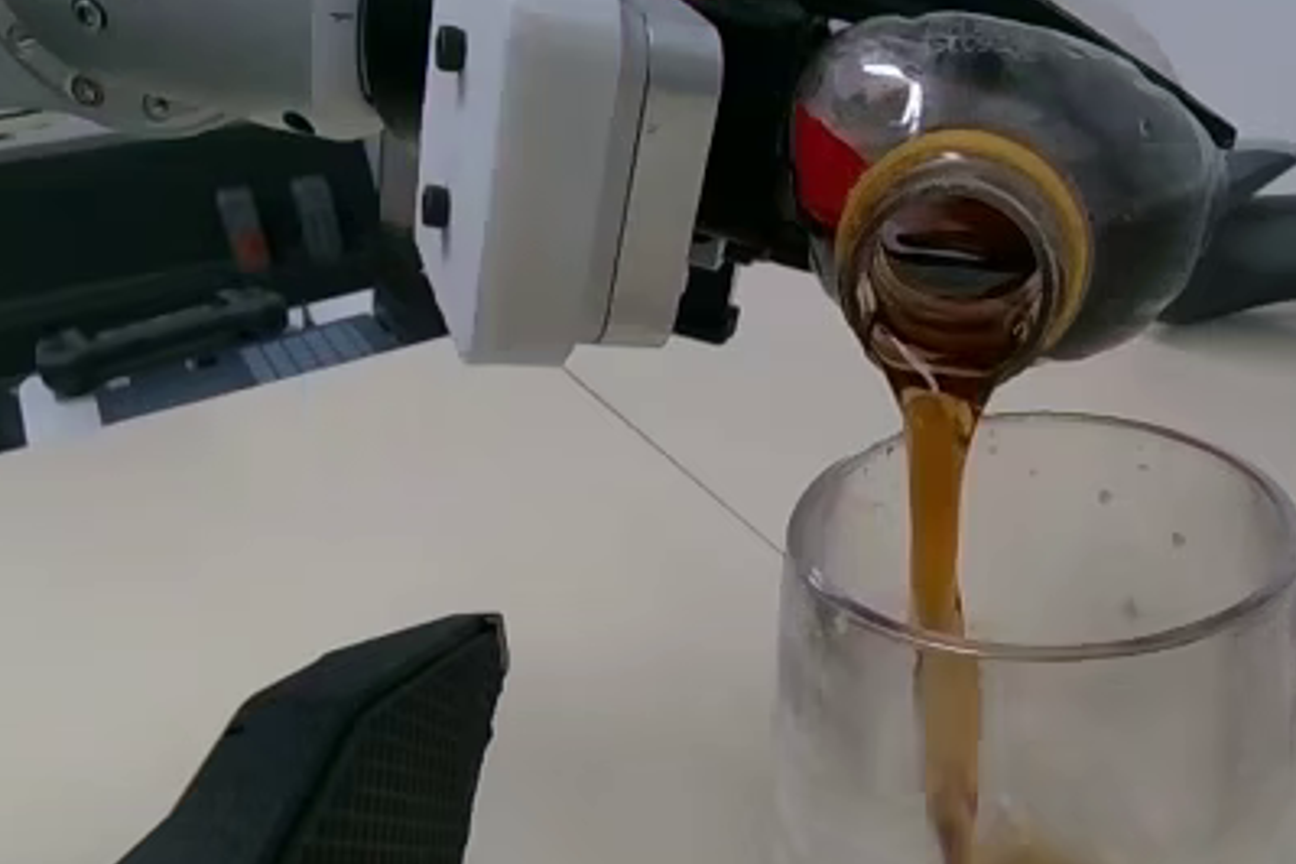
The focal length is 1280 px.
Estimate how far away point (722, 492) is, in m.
0.547
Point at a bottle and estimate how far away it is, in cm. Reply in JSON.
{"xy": [1005, 193], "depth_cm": 15.0}
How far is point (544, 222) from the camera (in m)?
0.169
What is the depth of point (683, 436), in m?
0.594
